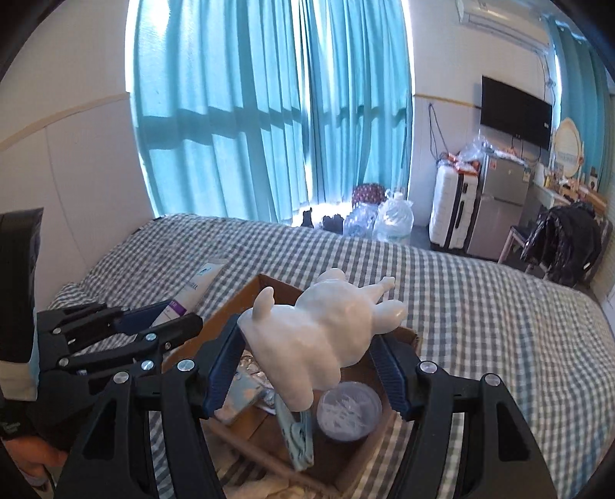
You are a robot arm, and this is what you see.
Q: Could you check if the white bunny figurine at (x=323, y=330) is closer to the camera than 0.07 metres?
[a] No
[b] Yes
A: [a]
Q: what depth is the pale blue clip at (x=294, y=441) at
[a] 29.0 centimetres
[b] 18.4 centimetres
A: [b]
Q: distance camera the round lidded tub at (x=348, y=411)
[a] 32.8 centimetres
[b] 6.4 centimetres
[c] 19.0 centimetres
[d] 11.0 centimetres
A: [c]
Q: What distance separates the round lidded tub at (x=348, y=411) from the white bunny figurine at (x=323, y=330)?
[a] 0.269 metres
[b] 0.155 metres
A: [b]
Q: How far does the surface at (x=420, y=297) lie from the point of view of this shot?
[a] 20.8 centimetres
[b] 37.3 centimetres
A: [b]
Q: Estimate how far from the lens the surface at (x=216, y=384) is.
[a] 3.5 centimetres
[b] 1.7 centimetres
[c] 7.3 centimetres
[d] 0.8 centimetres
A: [c]
